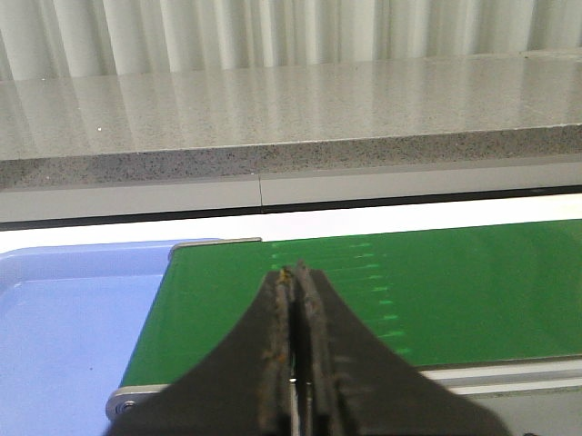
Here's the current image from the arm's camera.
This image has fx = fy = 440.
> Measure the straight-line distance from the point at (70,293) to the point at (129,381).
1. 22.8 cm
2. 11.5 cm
1.
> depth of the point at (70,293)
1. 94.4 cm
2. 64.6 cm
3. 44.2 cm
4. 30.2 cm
3.
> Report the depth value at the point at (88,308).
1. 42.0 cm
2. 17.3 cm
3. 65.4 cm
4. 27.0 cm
1.
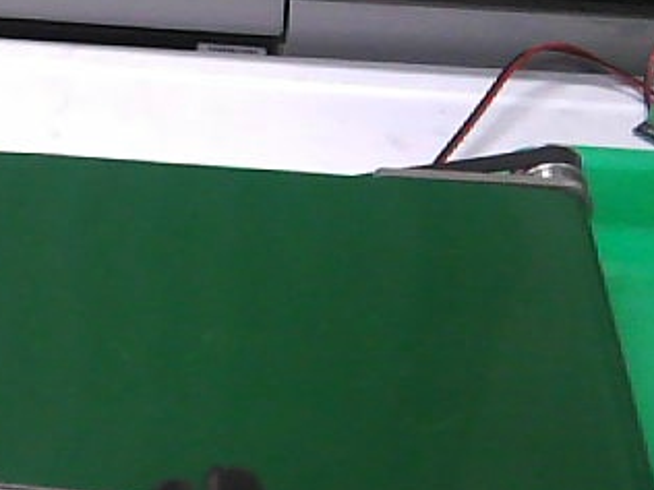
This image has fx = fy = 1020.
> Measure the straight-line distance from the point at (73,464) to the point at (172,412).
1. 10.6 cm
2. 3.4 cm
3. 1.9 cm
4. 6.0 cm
2.
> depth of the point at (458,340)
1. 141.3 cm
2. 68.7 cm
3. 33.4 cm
3.
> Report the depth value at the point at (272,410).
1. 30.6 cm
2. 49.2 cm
1.
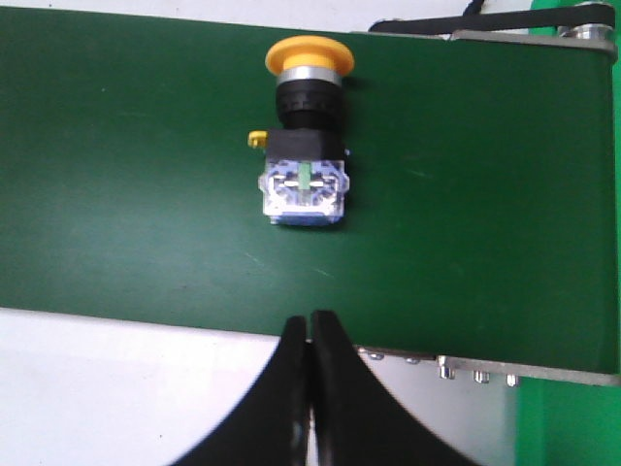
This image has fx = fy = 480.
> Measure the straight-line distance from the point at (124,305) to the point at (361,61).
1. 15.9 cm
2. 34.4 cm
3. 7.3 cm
1.
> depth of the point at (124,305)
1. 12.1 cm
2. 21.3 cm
2.
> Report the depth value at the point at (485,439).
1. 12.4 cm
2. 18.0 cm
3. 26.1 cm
3.
